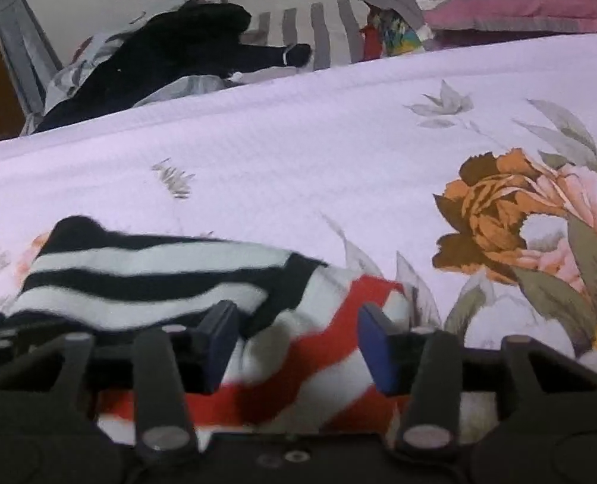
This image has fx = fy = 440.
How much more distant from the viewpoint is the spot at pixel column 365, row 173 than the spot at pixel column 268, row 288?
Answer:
103 millimeters
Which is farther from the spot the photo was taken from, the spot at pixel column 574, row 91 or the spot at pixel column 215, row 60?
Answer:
the spot at pixel column 215, row 60
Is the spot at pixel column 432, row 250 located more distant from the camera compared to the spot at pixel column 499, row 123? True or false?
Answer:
false
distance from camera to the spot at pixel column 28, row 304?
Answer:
218 millimeters
